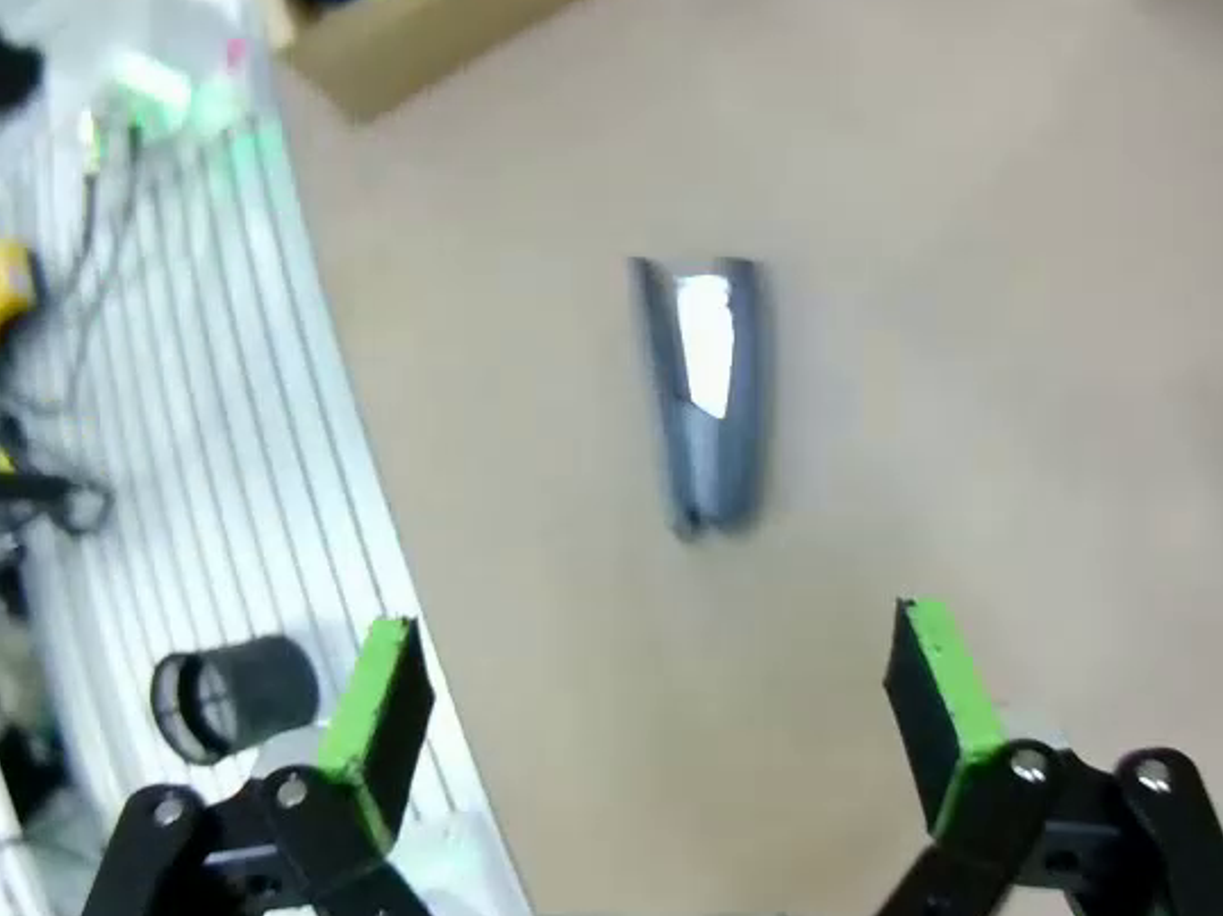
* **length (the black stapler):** 11.1cm
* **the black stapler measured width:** 4.6cm
